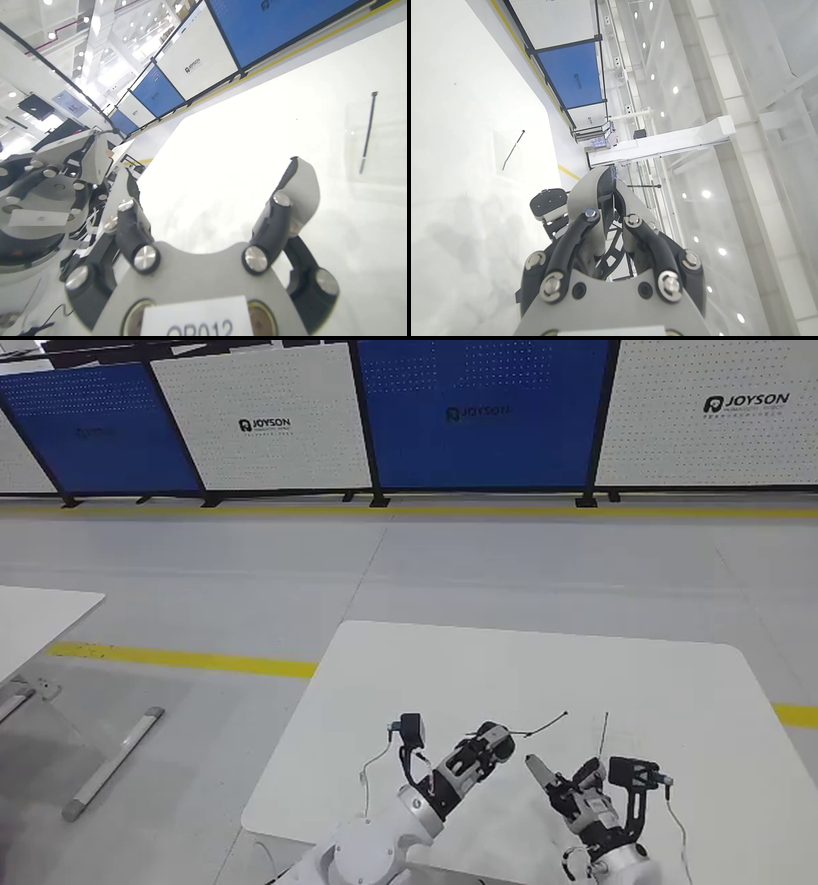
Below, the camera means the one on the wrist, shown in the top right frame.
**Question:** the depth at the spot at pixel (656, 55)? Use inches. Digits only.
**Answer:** 163.3

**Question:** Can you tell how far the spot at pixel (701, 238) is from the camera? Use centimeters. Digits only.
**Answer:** 376.3

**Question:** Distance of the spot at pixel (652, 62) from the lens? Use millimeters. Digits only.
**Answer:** 4359

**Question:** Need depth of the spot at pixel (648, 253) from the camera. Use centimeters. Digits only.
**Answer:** 7.4

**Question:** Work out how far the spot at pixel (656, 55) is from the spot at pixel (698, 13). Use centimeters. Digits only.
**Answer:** 115.6

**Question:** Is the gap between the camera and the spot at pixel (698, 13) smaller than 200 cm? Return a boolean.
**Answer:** false

